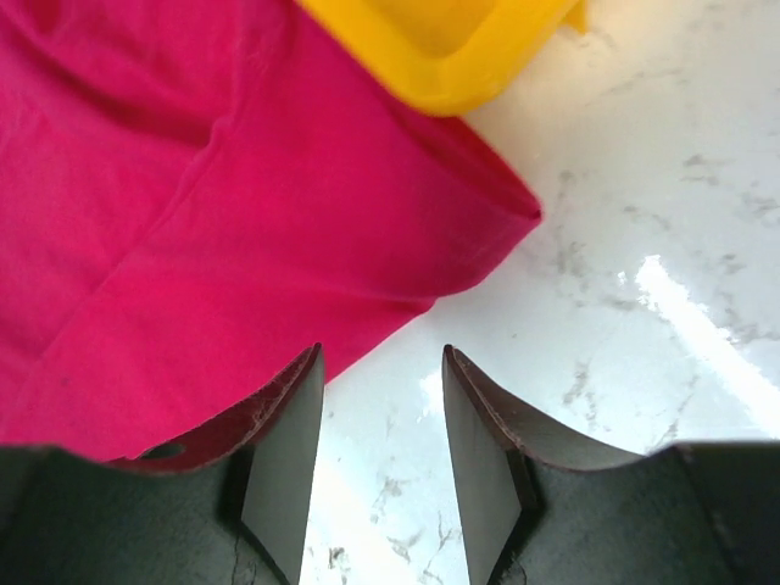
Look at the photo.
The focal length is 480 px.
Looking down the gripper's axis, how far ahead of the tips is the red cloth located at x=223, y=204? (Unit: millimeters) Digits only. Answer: 90
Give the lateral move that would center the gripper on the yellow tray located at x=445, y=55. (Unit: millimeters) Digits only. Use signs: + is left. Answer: -17
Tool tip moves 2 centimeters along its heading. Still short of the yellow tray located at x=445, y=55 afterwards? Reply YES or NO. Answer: YES
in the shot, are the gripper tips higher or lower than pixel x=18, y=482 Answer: higher
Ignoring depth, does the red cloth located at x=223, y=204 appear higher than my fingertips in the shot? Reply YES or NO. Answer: YES
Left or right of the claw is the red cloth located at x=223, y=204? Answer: left
